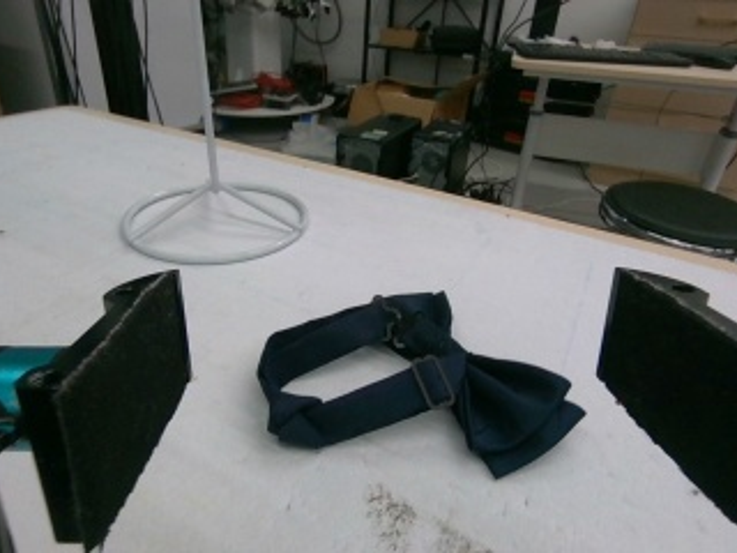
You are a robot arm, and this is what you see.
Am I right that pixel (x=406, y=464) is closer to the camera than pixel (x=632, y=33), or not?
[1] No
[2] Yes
2
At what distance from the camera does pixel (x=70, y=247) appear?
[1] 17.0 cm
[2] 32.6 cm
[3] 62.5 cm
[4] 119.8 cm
2
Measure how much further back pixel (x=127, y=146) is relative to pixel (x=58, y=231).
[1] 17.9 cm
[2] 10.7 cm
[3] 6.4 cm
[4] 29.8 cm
1
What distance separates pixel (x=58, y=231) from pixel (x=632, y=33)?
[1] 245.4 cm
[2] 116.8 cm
1
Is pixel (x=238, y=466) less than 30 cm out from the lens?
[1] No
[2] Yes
2
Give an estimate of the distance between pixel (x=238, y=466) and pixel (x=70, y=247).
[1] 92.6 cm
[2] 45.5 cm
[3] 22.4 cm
3
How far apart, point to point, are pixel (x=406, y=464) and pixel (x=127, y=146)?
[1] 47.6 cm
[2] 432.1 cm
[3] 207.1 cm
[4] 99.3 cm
1
